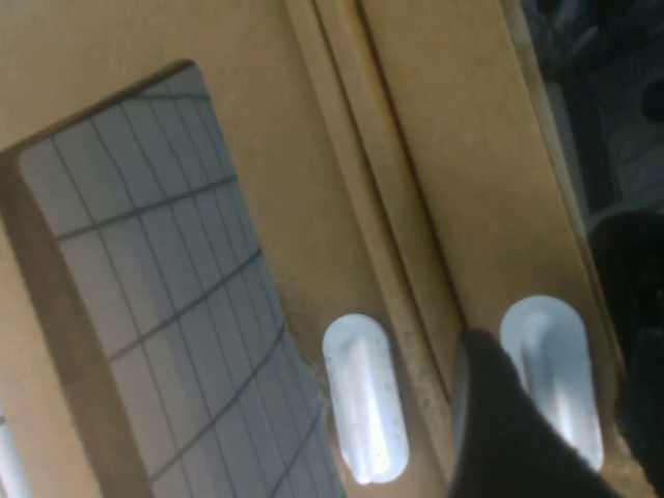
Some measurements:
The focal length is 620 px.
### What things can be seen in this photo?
A tan surface with ridges and an opening, a pale surface with dark grid lines, two whitish rounded pieces, and dark gripper fingers.

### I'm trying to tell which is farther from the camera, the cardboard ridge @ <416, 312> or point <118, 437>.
point <118, 437>

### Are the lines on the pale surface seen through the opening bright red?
No, they are dark grey.

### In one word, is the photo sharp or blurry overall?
Blurry

